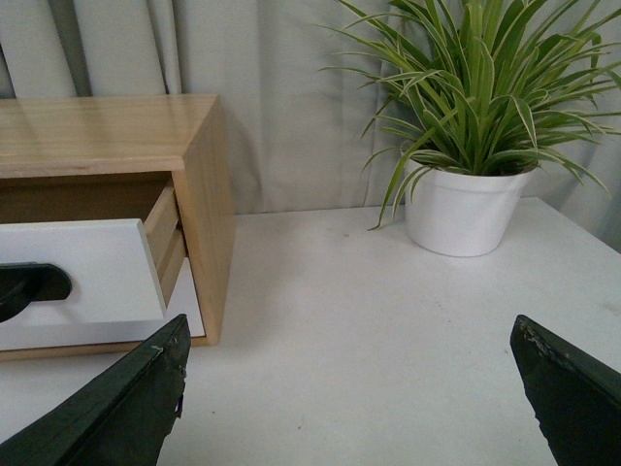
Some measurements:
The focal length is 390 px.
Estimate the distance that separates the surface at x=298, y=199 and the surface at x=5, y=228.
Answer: 47.1 centimeters
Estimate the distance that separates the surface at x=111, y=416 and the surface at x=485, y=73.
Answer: 42.8 centimeters
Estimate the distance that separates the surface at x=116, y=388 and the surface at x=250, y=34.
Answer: 53.0 centimeters
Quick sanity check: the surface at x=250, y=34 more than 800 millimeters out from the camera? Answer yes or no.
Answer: No
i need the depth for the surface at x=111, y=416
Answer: 6.7 centimeters
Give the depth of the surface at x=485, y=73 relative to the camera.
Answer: 38.4 centimeters
